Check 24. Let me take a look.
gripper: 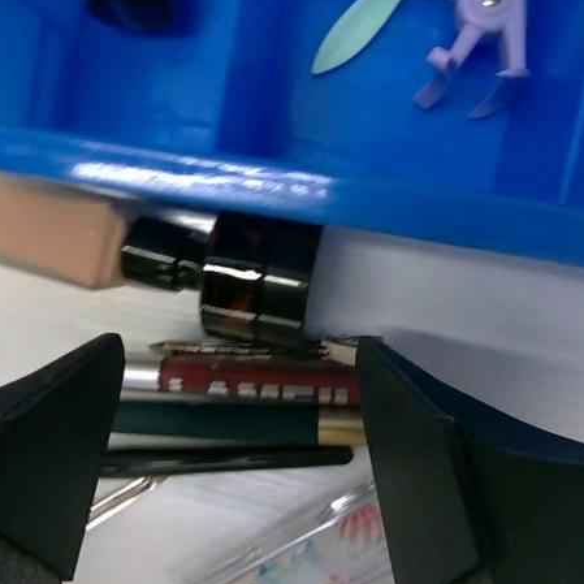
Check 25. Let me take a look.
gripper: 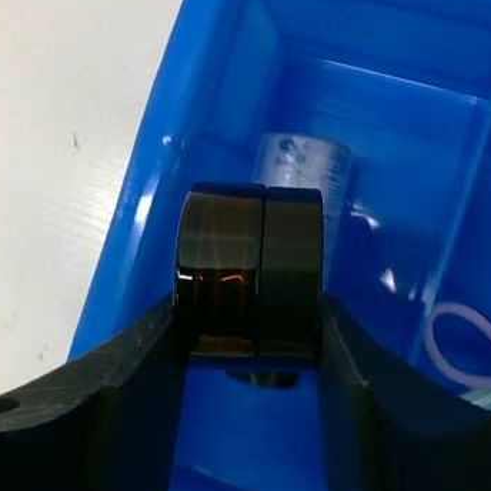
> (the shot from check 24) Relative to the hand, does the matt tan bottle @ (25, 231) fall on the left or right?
left
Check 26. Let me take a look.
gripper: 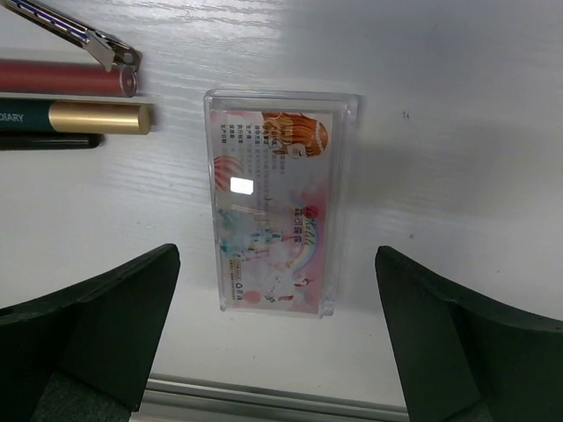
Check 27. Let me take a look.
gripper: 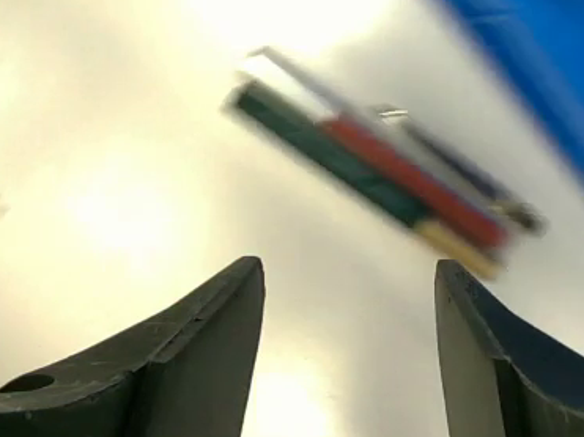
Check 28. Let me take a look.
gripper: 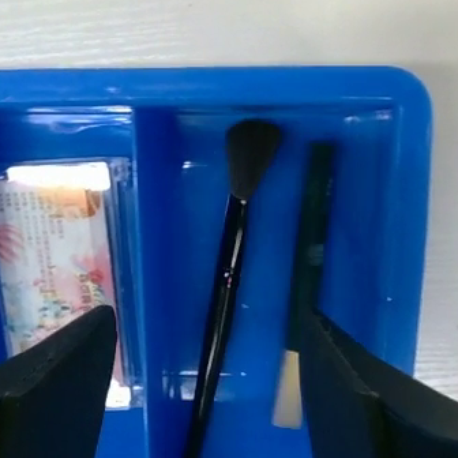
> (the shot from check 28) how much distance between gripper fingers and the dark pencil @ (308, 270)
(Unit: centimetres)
approximately 9.9 cm
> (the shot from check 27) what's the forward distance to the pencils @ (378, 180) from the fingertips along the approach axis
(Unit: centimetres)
approximately 8.4 cm
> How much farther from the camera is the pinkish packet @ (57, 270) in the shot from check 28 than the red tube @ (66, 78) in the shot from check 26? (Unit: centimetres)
9.3 cm
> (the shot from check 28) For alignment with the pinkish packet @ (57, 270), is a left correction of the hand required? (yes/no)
yes
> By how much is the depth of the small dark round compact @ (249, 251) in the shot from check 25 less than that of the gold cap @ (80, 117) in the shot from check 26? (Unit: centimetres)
2.7 cm
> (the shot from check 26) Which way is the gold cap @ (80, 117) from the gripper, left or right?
left
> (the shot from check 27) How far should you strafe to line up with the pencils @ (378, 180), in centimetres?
0.8 cm to the right
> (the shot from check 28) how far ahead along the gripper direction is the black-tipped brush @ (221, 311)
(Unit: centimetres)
approximately 5.5 cm
